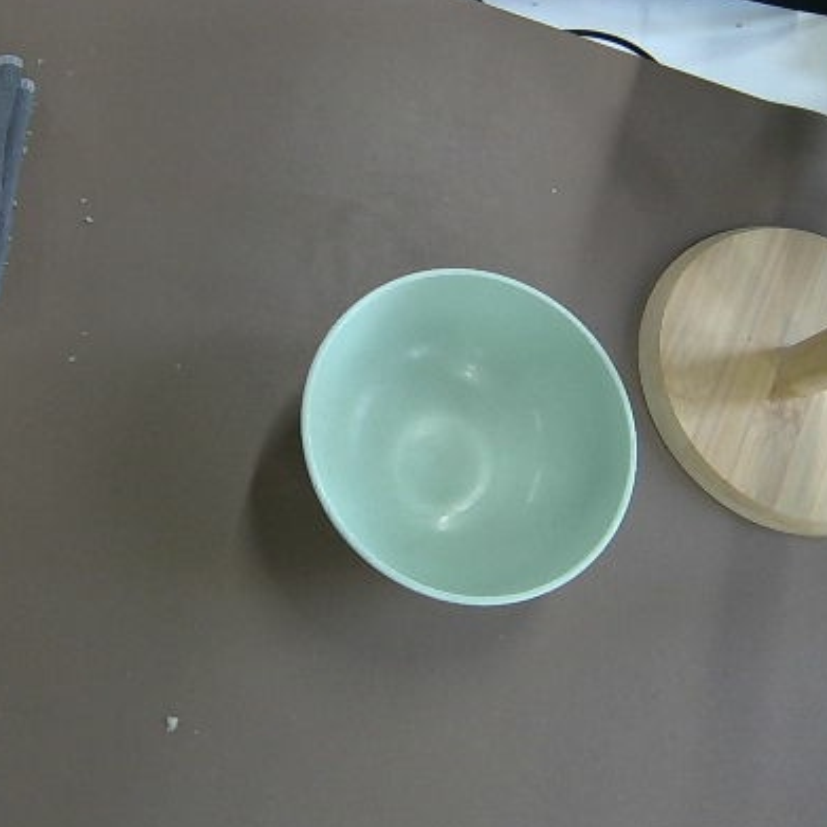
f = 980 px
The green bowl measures 5 inches across.
